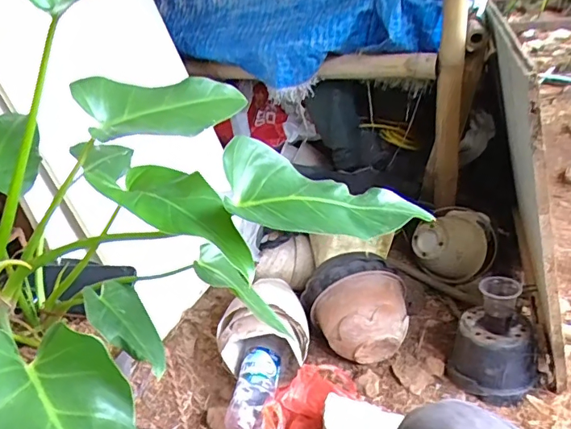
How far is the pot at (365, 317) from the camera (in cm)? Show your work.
Edges: (310, 317), (409, 318)
True span ≈ 21.1 cm
Span in the image = sqrt((409 - 310)^2 + (318 - 317)^2) = 99 px
Focal length ≈ 500 px
Distance from the camera = focal length * true span / span in the image = 500 * 21.1 / 99 = 106.6 cm
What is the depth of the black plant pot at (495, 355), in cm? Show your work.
Edges: (481, 307), (481, 399)
True span ≈ 17.8 cm
Span in the image = 399 - 307 = 92 px
Distance from the camera = focal length * true span / span in the image = 500 * 17.8 / 92 = 96.7 cm
